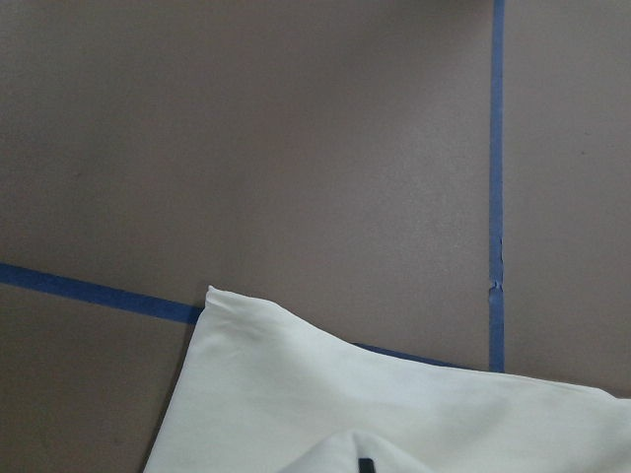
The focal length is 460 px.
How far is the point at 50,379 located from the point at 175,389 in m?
0.060

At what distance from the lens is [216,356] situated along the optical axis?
9.26 inches

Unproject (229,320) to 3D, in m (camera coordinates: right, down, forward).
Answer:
(-0.046, 0.043, 0.242)

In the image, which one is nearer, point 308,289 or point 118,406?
point 118,406

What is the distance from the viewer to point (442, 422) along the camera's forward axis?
250 mm

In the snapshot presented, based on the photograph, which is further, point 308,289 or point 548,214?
point 548,214

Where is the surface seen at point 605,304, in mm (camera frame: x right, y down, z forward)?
(195, 44, 308)

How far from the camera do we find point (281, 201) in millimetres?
286

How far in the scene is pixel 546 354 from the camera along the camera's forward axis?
11.24 inches

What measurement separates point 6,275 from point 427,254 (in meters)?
0.239

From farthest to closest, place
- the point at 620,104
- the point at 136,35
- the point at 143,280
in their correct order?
the point at 620,104, the point at 136,35, the point at 143,280

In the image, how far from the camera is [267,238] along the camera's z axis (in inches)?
10.82

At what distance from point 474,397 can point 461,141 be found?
0.583ft

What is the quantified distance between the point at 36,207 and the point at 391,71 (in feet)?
0.834

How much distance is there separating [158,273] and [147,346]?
0.131 feet

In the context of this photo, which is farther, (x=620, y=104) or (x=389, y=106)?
(x=620, y=104)

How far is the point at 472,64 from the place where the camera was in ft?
1.194

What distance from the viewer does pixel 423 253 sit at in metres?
0.293

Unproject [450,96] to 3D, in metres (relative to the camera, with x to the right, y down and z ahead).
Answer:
(0.101, -0.108, 0.347)

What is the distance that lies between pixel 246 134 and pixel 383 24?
0.504 feet

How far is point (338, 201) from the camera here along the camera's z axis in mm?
294

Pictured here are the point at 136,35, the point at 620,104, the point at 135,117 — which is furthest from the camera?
the point at 620,104

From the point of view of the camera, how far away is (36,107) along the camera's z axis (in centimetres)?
27.5
